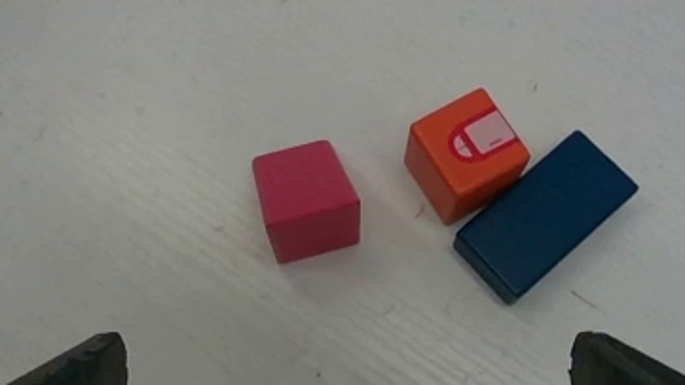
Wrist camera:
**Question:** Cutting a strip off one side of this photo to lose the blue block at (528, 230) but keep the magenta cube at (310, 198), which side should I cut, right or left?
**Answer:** right

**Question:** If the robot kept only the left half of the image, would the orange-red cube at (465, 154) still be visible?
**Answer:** no

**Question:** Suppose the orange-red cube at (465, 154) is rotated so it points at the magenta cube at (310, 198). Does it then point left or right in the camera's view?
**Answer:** left

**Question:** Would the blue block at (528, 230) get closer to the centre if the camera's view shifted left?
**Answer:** no

